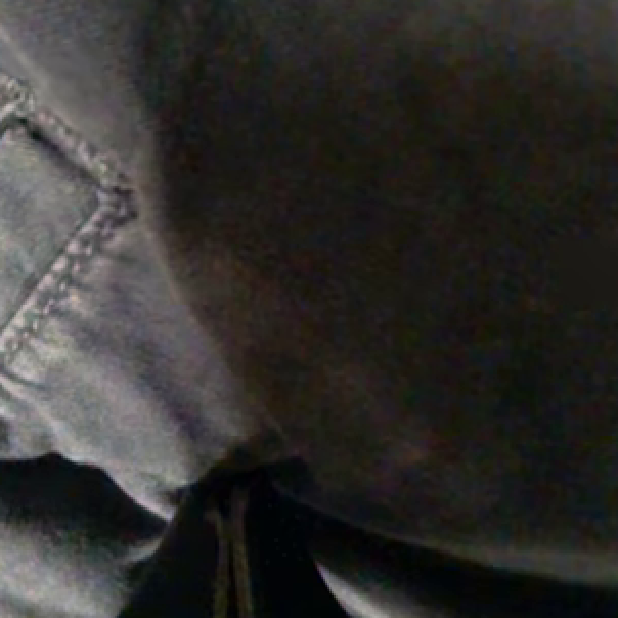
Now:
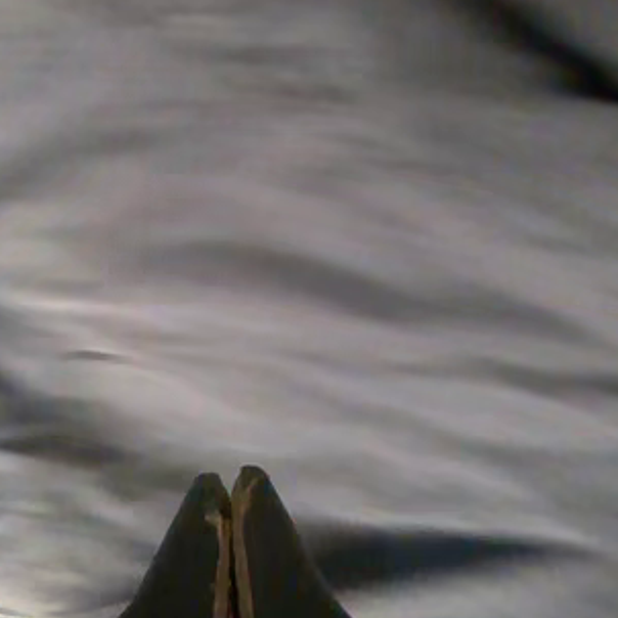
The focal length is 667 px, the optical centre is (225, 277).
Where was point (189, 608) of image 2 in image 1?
on the gripper
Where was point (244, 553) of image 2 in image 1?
on the gripper
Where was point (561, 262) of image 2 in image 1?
out of view
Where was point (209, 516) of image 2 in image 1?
on the gripper
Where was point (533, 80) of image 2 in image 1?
out of view
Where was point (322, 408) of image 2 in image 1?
out of view
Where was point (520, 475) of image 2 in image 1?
out of view
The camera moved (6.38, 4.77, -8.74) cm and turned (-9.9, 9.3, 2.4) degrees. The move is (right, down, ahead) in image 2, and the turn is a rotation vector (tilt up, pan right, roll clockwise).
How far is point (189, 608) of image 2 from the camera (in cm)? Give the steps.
Same point in image 1: it moves with the camera, so can't triangulate
Depth by eye ≈ 5.8 cm
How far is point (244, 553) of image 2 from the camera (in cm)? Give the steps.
Same point in image 1: it moves with the camera, so can't triangulate
Depth by eye ≈ 6.8 cm
